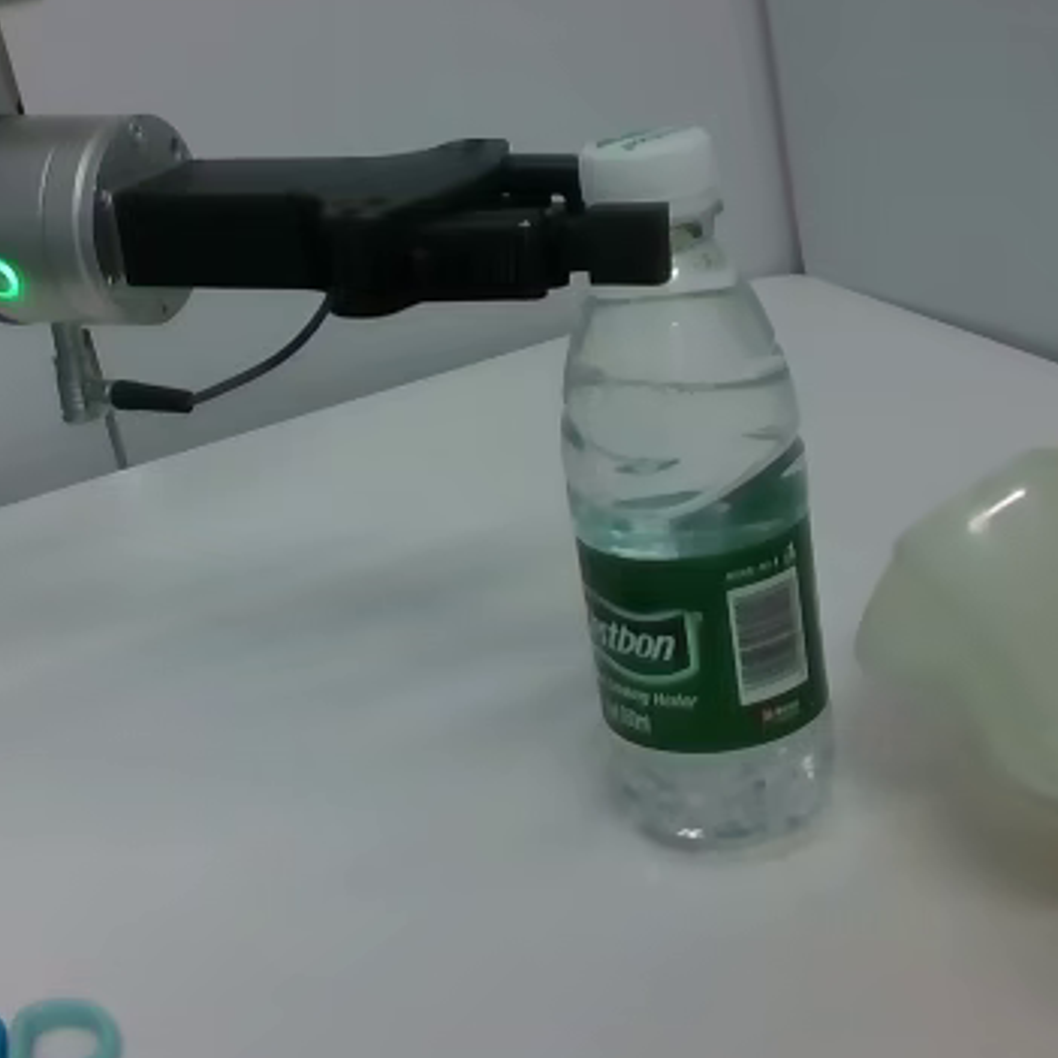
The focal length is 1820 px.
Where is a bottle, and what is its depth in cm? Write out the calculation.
Position in the image: (679, 399)
Opposite edges: (640, 135), (735, 843)
Apparent size = √((735 − 640)² + (843 − 135)²) = 714 px
Real size ≈ 18.4 cm
Distance = focal length × real size ÷ apparent size = 1820 × 18.4 ÷ 714 = 46.9 cm
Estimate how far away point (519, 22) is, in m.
0.860
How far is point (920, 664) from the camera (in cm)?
44.9
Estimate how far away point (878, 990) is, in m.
0.418
